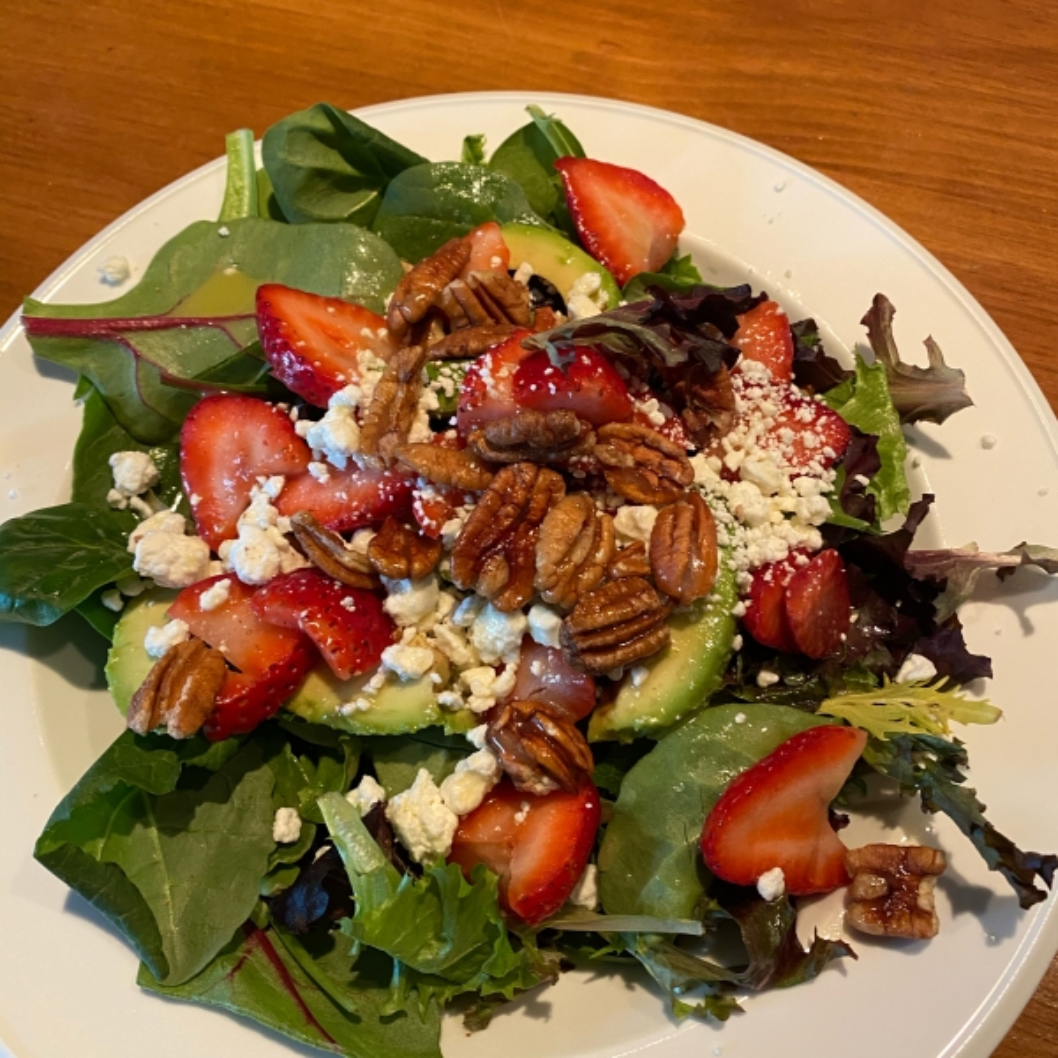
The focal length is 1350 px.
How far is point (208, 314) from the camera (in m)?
0.365
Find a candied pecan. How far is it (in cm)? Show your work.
Position in the image: (505, 535)
Edges: (482, 595), (533, 464)
Size in pixels = sqrt((533 - 482)^2 + (595 - 464)^2) = 141 px
Real size ≈ 3.2 cm
Distance from the camera = focal length * real size / size in pixels = 1350 * 3.2 / 141 = 30.6 cm
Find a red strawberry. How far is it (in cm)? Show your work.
Position in the image: (785, 813)
Edges: (734, 882), (847, 727)
Size in pixels = sqrt((847 - 734)^2 + (882 - 727)^2) = 192 px
Real size ≈ 4.3 cm
Distance from the camera = focal length * real size / size in pixels = 1350 * 4.3 / 192 = 30.2 cm
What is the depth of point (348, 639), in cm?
31.1
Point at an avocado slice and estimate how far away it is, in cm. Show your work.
Position in the image: (676, 669)
Edges: (605, 741), (737, 589)
Size in pixels = sqrt((737 - 605)^2 + (741 - 589)^2) = 201 px
Real size ≈ 4.7 cm
Distance from the camera = focal length * real size / size in pixels = 1350 * 4.7 / 201 = 31.6 cm
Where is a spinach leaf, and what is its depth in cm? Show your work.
Position in the image: (447, 207)
Edges: (374, 219), (524, 193)
Size in pixels = sqrt((524 - 374)^2 + (219 - 193)^2) = 152 px
Real size ≈ 4.2 cm
Distance from the camera = focal length * real size / size in pixels = 1350 * 4.2 / 152 = 37.3 cm
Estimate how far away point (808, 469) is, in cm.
32.7
